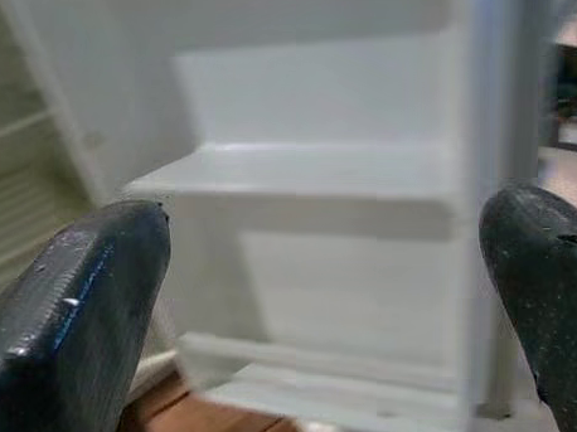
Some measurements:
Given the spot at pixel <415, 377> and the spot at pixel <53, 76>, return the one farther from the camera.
spot at pixel <415, 377>
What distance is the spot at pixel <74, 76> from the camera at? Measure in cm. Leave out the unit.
45.7
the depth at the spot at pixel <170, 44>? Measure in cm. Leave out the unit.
46.7
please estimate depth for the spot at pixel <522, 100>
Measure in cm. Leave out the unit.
38.7
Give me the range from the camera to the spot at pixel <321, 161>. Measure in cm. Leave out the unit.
46.9
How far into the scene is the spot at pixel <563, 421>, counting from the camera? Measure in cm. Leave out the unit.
7.7
